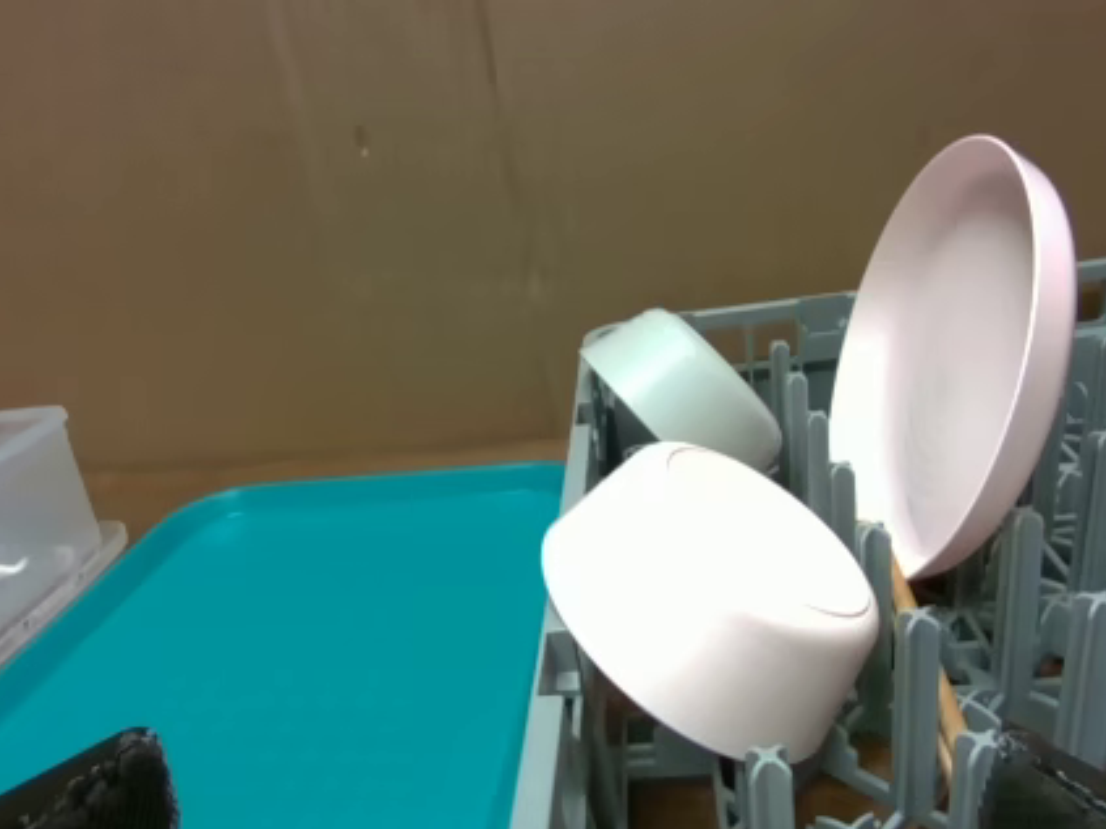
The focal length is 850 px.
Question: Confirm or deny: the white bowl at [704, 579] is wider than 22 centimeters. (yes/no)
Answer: no

